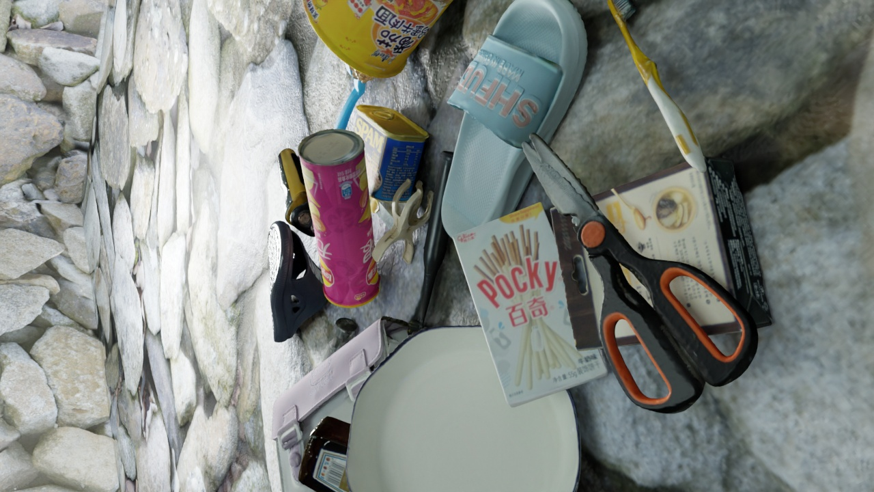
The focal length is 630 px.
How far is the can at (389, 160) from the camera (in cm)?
72.7
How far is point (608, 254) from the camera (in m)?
0.415
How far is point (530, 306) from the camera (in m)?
0.519
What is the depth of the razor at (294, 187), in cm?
93.1
